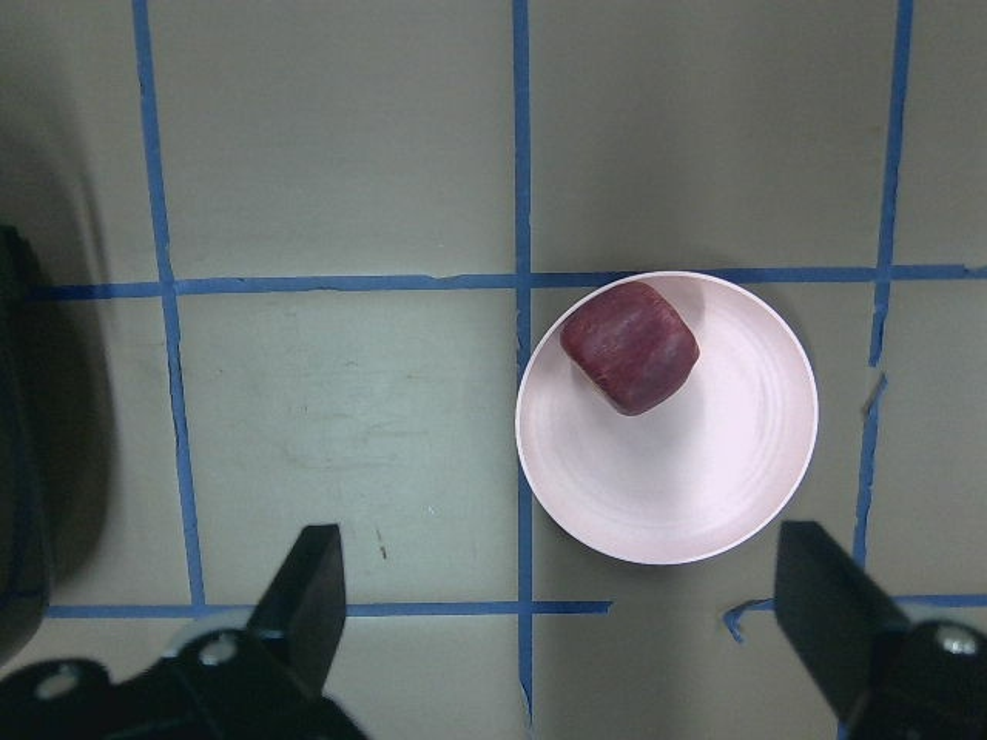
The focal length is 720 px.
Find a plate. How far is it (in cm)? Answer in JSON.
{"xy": [673, 484], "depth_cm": 50.1}
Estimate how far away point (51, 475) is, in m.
0.507
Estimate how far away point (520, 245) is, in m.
0.476
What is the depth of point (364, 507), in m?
0.511
